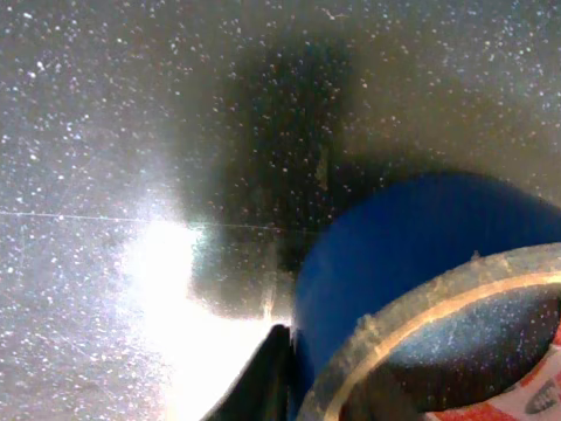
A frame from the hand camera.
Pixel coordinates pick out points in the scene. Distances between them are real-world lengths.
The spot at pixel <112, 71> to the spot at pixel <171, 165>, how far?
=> 2.7 cm.
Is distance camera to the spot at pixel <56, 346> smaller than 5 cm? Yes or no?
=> No.
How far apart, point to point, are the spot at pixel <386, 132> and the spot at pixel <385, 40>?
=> 2.3 cm.
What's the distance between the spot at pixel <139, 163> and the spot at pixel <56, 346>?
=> 6.6 cm.
